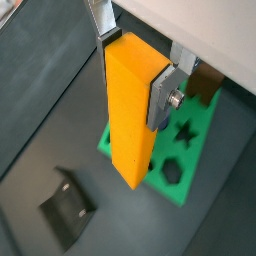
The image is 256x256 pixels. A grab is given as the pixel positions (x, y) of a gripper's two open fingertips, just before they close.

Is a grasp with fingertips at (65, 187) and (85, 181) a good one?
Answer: Yes

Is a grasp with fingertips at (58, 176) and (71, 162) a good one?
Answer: No

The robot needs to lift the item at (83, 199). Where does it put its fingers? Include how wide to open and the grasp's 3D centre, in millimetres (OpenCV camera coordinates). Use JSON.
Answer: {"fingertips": [[72, 194], [84, 185]], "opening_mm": 36, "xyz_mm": [-124, 124, 416]}

